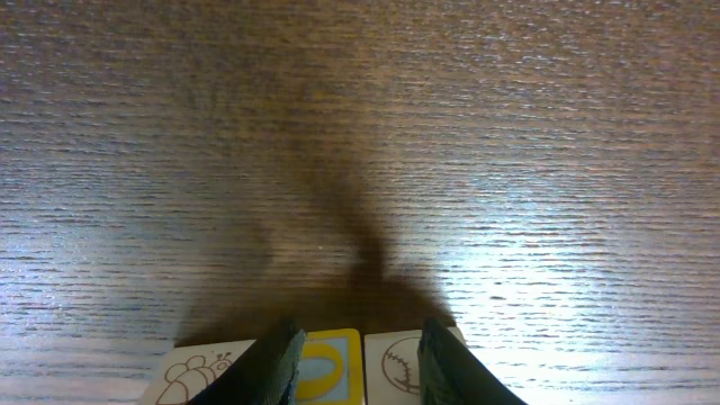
**Question:** When you look at this photo, can you tell me which of the two, point x=240, y=307 or point x=282, y=81, is positioned farther away from the camera that took it?
**Answer:** Point x=240, y=307 is the more distant one.

**Question:** When you look at this photo, can you tell me which of the two, point x=583, y=312 or point x=35, y=117, is positioned farther away from the camera that took it?
**Answer:** Point x=583, y=312 is the more distant one.

**Question:** When you look at this photo, can you tell me which of the two, point x=569, y=316 or point x=399, y=72, is positioned farther away from the camera that took it?
**Answer:** Point x=569, y=316 is the more distant one.

**Question:** In this picture, how far from the camera is point x=600, y=38?
**Answer:** 8.5 centimeters from the camera.

**Question:** Between point x=240, y=307 and point x=583, y=312, what's the distance?
**Answer:** About 10.8 centimeters apart.

